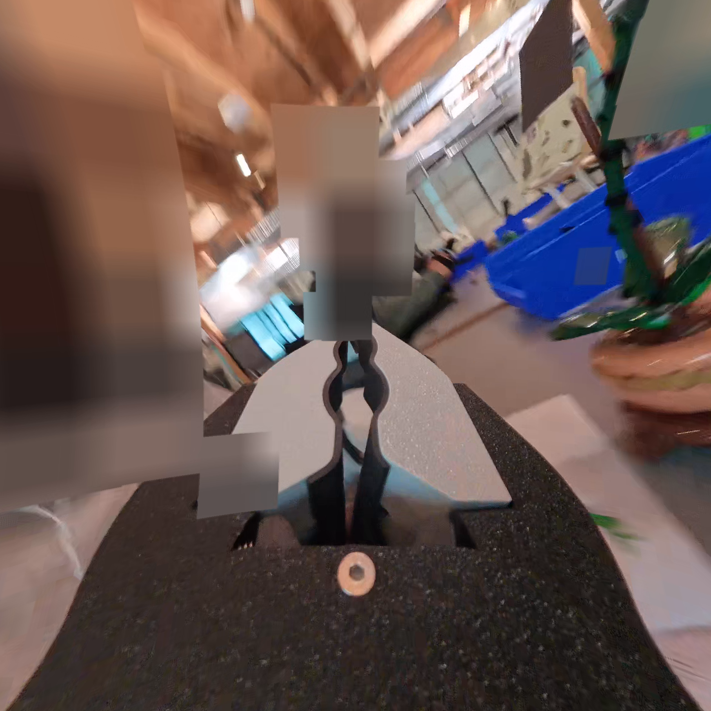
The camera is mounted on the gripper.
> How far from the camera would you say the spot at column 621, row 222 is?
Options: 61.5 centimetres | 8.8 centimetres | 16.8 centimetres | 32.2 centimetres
16.8 centimetres
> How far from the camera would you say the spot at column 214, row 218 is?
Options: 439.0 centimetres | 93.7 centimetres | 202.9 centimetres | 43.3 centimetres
439.0 centimetres
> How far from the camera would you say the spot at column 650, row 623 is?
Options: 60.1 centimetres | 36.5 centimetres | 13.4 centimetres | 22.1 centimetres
13.4 centimetres
